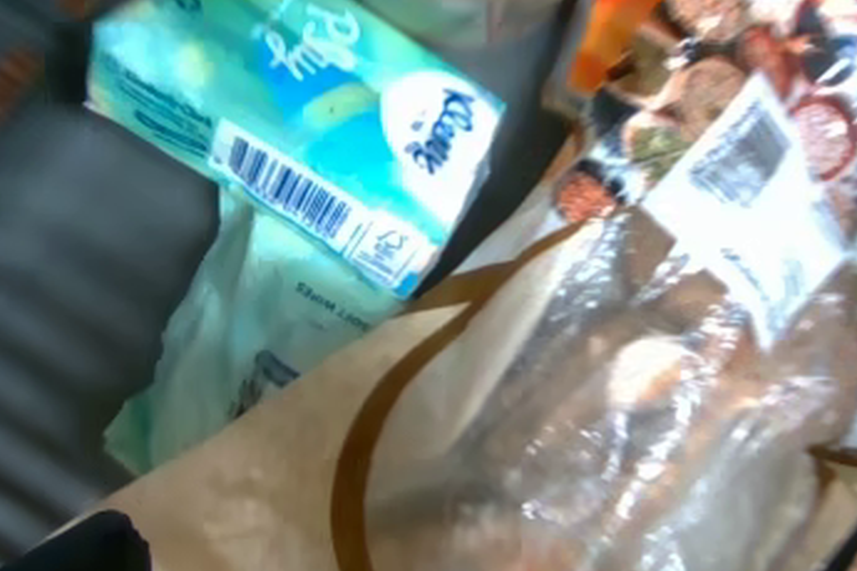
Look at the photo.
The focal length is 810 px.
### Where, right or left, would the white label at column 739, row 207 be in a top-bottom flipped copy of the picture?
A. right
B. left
A

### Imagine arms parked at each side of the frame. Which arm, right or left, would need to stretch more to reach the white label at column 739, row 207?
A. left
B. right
A

